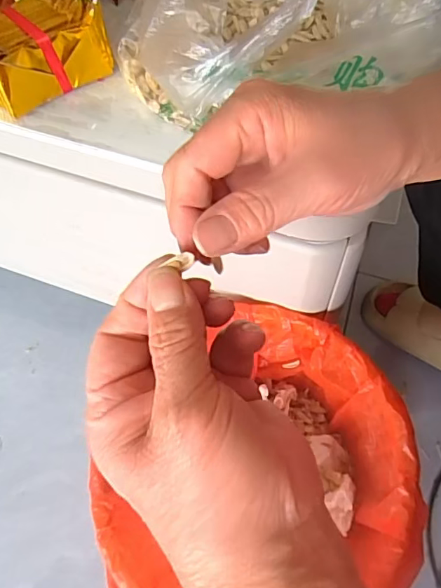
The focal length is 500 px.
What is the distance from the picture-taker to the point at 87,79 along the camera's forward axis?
45.2 centimetres

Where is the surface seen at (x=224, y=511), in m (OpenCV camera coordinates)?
(0.002, 0.068, 0.174)

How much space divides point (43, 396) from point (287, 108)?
68.8cm

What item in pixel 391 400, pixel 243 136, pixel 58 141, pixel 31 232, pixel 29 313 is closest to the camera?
pixel 243 136

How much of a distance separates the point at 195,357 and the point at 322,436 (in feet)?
1.39

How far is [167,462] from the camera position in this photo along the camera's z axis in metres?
0.18

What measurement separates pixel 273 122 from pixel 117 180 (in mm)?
276

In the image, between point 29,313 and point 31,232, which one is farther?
point 29,313

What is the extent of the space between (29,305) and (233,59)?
2.127 feet

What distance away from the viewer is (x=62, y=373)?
2.610ft

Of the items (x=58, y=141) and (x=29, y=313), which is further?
(x=29, y=313)

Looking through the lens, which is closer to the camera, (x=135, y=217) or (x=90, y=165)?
(x=90, y=165)

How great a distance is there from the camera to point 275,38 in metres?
0.30

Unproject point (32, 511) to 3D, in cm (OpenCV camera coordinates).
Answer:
(-23.7, 26.9, 69.9)

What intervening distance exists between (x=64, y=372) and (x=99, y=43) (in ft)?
1.69

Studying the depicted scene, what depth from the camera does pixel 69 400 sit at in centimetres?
77.4

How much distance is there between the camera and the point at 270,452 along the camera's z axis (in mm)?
185

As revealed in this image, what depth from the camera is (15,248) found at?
0.68 meters

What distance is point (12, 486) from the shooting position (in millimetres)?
714

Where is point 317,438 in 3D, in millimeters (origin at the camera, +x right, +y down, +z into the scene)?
(107, 153, 573)

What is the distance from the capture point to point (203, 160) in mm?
203

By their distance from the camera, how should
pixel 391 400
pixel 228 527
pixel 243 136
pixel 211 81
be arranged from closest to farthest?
pixel 228 527 → pixel 243 136 → pixel 211 81 → pixel 391 400

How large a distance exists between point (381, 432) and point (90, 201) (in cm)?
36.6
